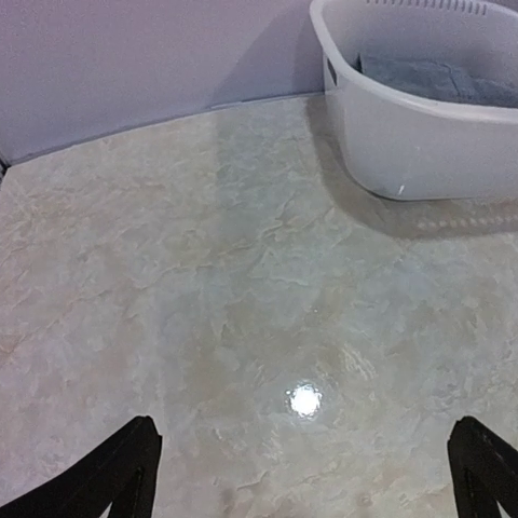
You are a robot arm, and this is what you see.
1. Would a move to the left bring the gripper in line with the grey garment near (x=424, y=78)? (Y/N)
N.
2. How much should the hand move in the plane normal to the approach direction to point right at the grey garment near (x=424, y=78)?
14.9 cm to the right and 11.5 cm up.
